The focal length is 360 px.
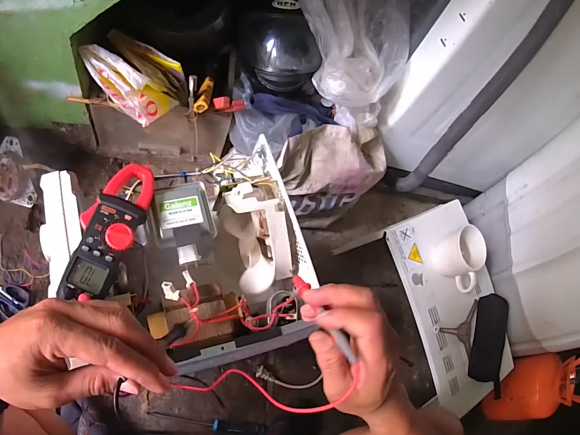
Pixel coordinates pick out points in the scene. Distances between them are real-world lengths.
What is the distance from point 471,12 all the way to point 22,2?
0.747m

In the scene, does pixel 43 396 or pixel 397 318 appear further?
pixel 397 318

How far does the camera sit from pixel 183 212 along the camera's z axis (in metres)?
0.390

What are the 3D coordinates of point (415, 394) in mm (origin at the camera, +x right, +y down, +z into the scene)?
(395, 496, 921)

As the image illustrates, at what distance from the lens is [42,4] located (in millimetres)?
396

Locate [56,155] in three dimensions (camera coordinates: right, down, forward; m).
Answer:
(-0.559, -0.155, 0.737)

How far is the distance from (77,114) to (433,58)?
755 millimetres

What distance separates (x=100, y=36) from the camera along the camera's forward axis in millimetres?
620

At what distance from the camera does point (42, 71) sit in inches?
21.19

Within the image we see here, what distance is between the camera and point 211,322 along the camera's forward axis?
36.1 centimetres

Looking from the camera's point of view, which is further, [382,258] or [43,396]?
[382,258]

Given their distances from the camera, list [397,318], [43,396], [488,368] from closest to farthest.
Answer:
[43,396]
[488,368]
[397,318]

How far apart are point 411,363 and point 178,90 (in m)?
0.917

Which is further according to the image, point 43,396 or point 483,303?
point 483,303

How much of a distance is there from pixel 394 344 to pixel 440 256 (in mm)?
513

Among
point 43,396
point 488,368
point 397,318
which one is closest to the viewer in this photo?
point 43,396

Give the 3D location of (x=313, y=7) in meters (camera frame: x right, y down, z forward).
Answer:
(0.070, -0.417, 0.645)

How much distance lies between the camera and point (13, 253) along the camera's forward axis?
0.678 metres

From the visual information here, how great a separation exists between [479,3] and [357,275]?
2.330 ft

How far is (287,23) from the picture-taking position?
0.689 meters

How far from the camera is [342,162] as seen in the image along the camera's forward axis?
2.489ft

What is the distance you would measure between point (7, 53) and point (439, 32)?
0.826 metres

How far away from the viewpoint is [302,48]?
0.723m
